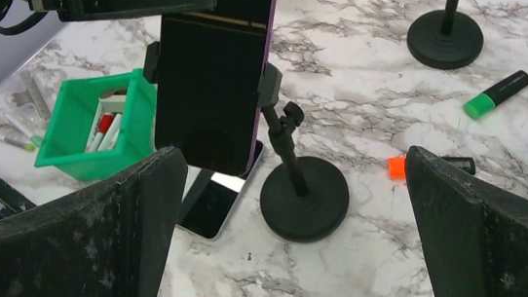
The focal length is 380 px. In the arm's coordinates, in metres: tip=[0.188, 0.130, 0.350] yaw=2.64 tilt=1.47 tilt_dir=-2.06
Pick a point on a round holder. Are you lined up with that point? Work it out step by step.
Round holder: pixel (308, 218)
Where the gripper would land, going straight down: (347, 292)
Offset right in the image ≈ -0.042 m
Offset up in the image ≈ 0.082 m
Image right, in the arm's axes = (cos(yaw), sin(yaw)) = (cos(2.64), sin(2.64)) = (-0.877, 0.481)
Image up, in the arm's axes = (-sin(yaw), cos(yaw)) = (-0.481, -0.877)
Move = offset right · image right + offset up · image up = -0.042 · (-0.877, 0.481) + 0.082 · (-0.481, -0.877) = (-0.003, -0.092) m
Target = tip + move = (0.188, 0.130) + (-0.003, -0.092) = (0.185, 0.038) m
Distance to move = √((-0.003)² + (-0.092)²) = 0.092 m
Lined up (within 0.02 m)? 0.092 ≥ 0.02, so no
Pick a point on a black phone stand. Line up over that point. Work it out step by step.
Black phone stand: pixel (303, 197)
Where the gripper would land, going straight down: (347, 292)
Offset right in the image ≈ -0.047 m
Offset up in the image ≈ 0.107 m
Image right, in the arm's axes = (cos(yaw), sin(yaw)) = (cos(2.64), sin(2.64)) = (-0.877, 0.481)
Image up, in the arm's axes = (-sin(yaw), cos(yaw)) = (-0.481, -0.877)
Move = offset right · image right + offset up · image up = -0.047 · (-0.877, 0.481) + 0.107 · (-0.481, -0.877) = (-0.010, -0.116) m
Target = tip + move = (0.188, 0.130) + (-0.010, -0.116) = (0.178, 0.014) m
Distance to move = √((-0.010)² + (-0.116)²) = 0.116 m
Lined up before moving (within 0.02 m)? 0.116 ≥ 0.02, so no
